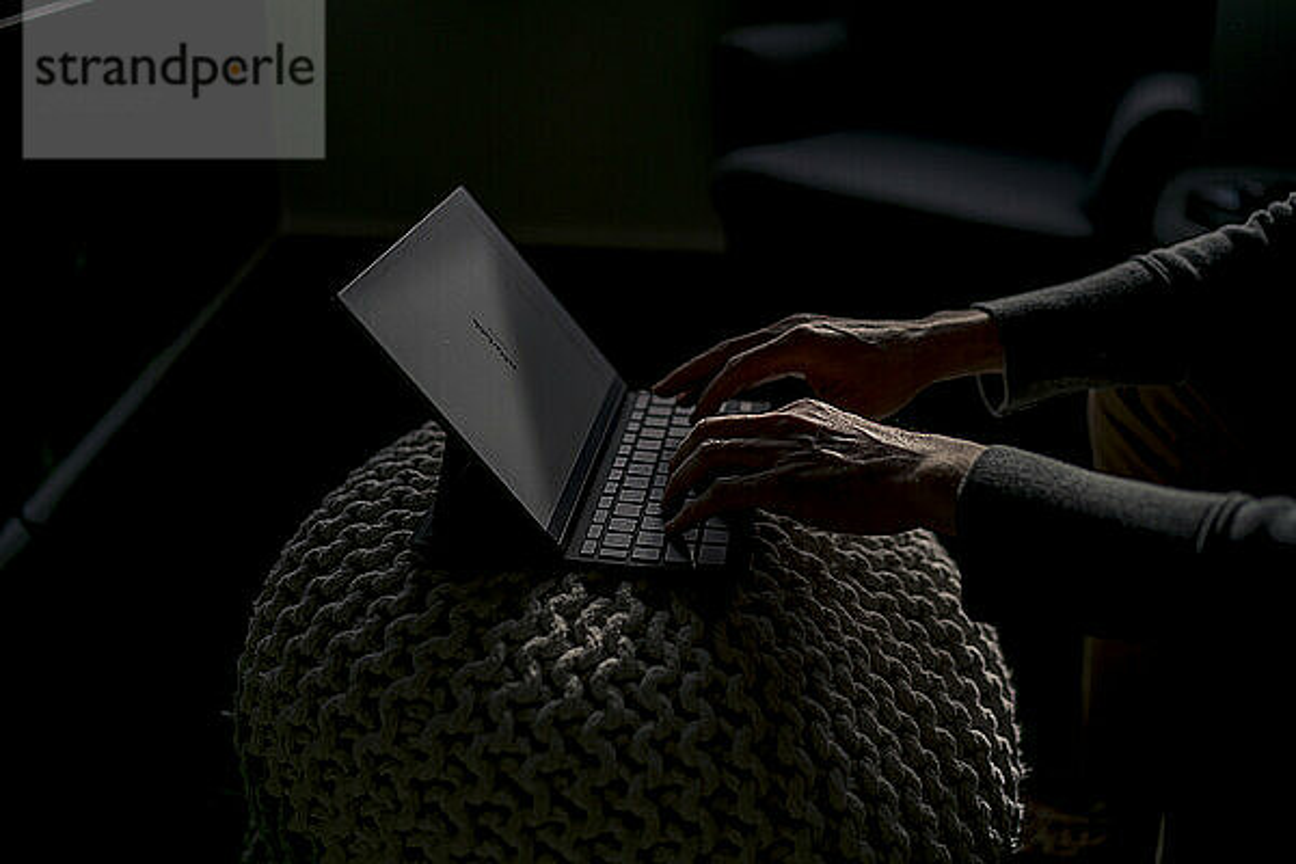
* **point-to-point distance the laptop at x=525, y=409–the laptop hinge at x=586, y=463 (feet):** 0.2
